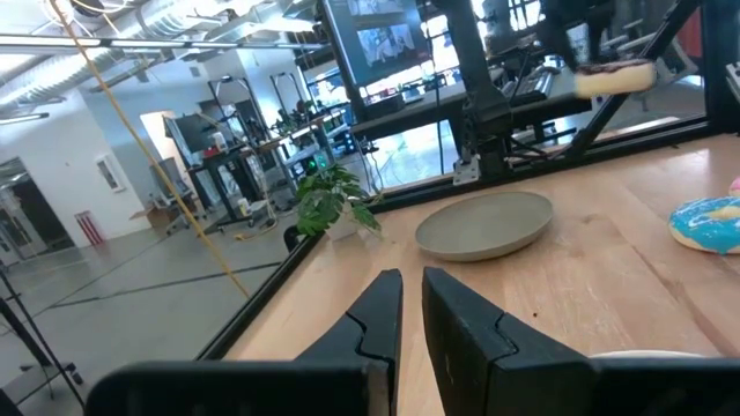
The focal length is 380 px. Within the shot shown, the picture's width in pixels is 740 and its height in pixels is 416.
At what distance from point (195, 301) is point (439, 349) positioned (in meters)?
3.027

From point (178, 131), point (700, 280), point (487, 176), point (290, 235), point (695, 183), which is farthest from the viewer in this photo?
point (178, 131)

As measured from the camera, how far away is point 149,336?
243.2 cm

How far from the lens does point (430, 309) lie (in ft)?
0.305

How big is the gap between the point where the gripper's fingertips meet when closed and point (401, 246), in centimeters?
49.9

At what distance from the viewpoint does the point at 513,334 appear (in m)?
0.065

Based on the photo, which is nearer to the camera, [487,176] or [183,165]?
[487,176]

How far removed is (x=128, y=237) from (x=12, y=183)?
1475 mm

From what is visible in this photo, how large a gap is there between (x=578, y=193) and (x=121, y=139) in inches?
228.13

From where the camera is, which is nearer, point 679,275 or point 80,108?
point 679,275

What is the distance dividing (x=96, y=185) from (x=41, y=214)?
2.514ft

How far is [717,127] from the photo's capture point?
586 mm

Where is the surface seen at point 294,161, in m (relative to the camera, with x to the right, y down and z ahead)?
(-0.910, -0.586, 4.336)

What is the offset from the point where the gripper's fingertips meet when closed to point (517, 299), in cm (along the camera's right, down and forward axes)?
(14.0, 7.3, 27.9)

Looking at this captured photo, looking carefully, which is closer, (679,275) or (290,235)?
(679,275)

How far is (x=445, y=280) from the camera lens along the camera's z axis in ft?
0.312

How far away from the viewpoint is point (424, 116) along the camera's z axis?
3.752 ft

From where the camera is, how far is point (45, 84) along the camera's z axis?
4.434 meters

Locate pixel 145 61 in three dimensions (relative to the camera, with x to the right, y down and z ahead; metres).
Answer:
(-2.789, -1.838, 4.538)

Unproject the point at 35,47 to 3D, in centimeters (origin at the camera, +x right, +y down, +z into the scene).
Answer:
(-351.8, -170.8, 386.6)

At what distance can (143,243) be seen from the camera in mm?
4629

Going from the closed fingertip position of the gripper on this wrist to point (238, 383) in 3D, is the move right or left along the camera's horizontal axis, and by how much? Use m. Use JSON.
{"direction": "left", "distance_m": 0.023}

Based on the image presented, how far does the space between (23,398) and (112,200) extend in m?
3.578

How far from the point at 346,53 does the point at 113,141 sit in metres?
5.030

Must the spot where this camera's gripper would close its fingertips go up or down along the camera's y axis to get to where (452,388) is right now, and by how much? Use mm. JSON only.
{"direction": "down", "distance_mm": 18}

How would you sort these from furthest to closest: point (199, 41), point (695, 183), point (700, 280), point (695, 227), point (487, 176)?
point (199, 41) > point (487, 176) > point (695, 183) > point (695, 227) > point (700, 280)

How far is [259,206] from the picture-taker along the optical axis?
4094mm
